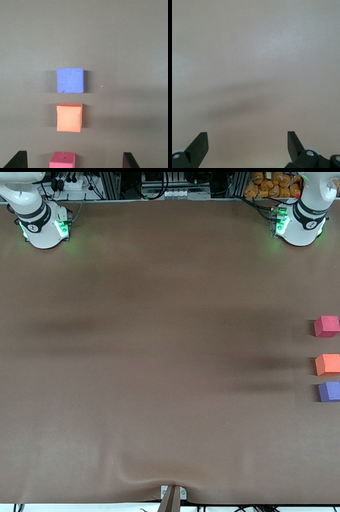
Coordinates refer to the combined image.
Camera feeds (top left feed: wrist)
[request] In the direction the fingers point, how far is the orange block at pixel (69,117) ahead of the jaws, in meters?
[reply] Around 0.234 meters to go.
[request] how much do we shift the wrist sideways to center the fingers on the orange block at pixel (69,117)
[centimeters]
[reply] 2.9 centimeters left.
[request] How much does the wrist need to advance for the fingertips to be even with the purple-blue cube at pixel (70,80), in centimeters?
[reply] Close to 22.8 centimeters.
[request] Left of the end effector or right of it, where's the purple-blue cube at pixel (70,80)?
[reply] Should be left.
